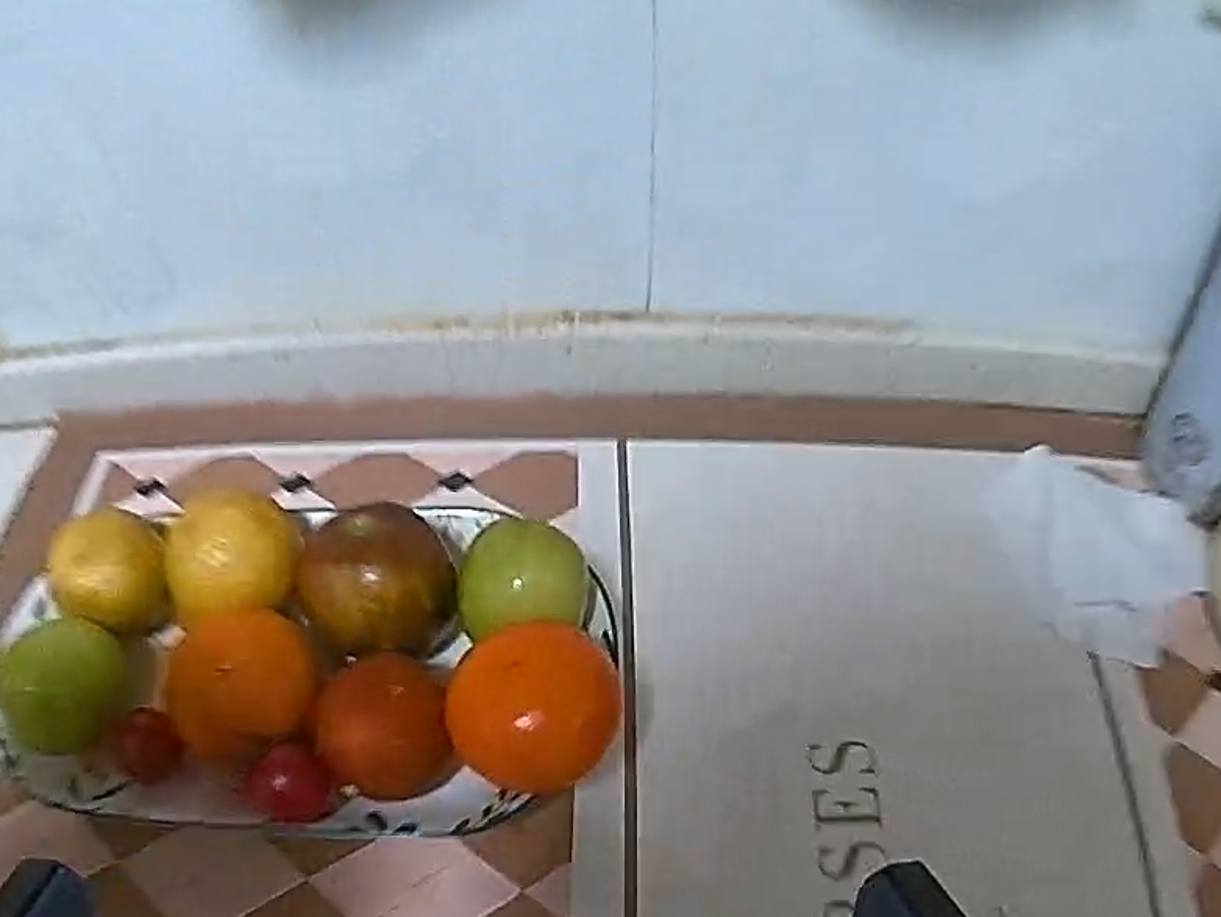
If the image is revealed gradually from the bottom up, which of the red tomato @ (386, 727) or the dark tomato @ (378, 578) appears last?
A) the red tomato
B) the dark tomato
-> B) the dark tomato
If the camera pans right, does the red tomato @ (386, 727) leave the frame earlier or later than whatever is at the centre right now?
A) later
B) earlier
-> B) earlier
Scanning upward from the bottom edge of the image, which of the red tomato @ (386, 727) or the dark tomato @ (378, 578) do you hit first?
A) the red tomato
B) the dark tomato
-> A) the red tomato
